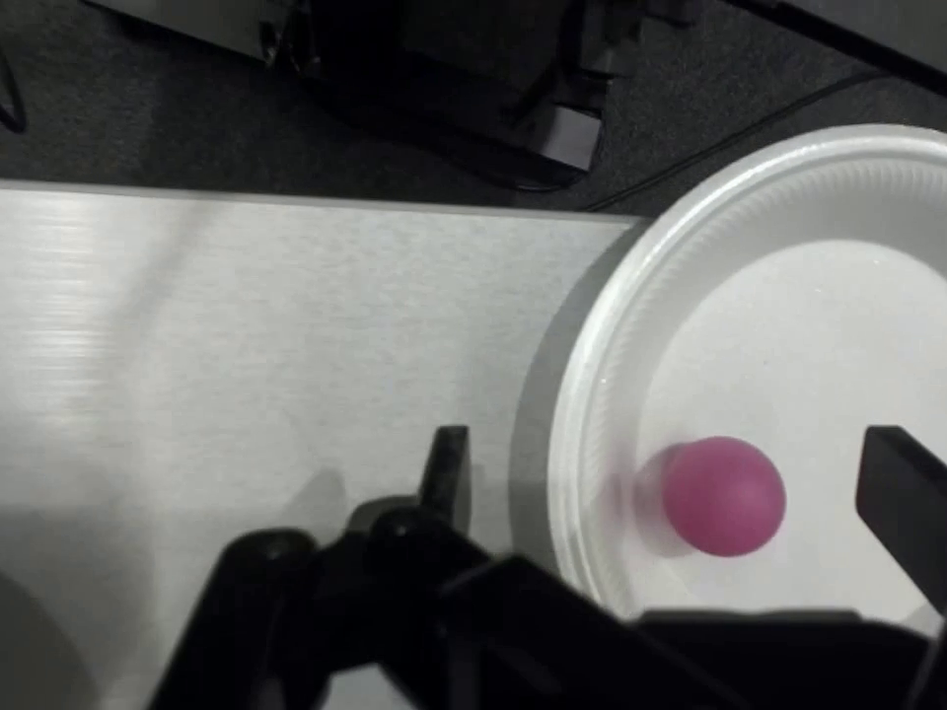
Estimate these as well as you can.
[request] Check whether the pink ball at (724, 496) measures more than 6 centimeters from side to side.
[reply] No.
